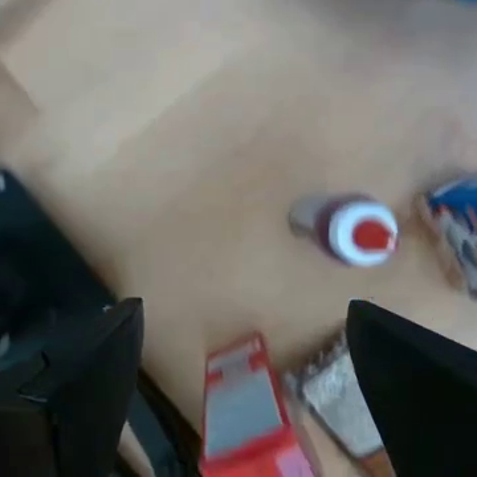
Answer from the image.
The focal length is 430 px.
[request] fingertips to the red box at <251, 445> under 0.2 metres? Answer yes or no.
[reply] yes
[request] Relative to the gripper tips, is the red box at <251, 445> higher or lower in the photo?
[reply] lower
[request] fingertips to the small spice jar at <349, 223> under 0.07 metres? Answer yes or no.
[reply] no
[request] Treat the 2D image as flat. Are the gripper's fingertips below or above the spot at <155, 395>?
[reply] above
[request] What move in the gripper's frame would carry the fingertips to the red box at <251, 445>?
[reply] 0.010 metres right, 0.087 metres down, 0.044 metres forward
